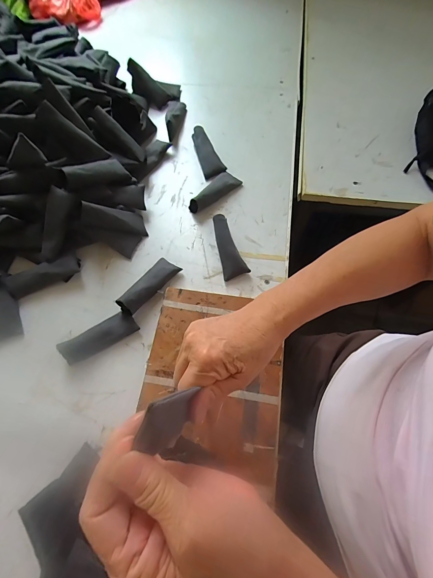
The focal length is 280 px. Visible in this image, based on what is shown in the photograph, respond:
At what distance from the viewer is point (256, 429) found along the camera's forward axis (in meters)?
0.351

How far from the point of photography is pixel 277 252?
46.1 cm

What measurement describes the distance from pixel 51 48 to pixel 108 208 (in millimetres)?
385

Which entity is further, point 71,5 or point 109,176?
point 71,5

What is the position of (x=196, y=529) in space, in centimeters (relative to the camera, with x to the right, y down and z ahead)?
(-1.0, 11.5, 13.5)

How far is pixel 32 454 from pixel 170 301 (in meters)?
0.260

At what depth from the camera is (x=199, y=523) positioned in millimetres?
137

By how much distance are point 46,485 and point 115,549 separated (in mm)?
279

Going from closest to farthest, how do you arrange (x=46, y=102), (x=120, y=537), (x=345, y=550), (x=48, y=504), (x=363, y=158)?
(x=120, y=537)
(x=345, y=550)
(x=48, y=504)
(x=46, y=102)
(x=363, y=158)

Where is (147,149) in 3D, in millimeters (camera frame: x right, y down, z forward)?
(-134, -272, 552)

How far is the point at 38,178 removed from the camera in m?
0.432

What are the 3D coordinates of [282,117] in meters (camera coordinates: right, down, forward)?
(0.138, -0.359, 0.592)

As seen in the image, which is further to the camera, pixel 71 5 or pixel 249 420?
pixel 71 5

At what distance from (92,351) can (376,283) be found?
0.366 meters

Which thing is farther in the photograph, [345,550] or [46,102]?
[46,102]

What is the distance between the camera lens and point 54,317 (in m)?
0.429

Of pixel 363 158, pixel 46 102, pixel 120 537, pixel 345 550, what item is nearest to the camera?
pixel 120 537

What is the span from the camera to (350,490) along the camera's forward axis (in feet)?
0.970

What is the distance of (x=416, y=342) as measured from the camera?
354 mm

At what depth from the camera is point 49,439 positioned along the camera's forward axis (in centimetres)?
36.6

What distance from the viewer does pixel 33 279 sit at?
42.8 centimetres

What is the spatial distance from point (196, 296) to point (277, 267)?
0.139m

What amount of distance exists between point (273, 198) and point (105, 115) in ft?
1.053
